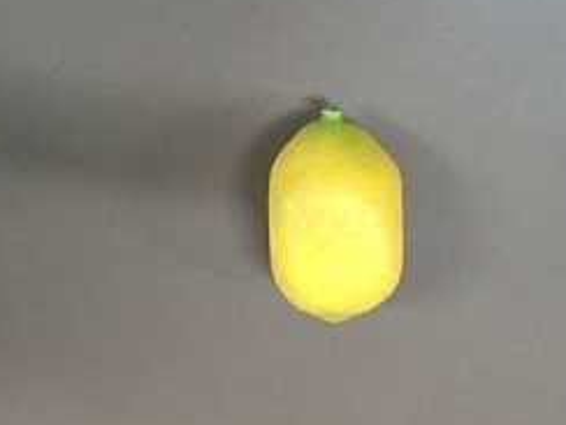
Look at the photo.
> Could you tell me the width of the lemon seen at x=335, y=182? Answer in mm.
roughly 54 millimeters
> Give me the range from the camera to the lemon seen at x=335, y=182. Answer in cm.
roughly 35.6 centimeters
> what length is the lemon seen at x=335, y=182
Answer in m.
roughly 0.090 meters
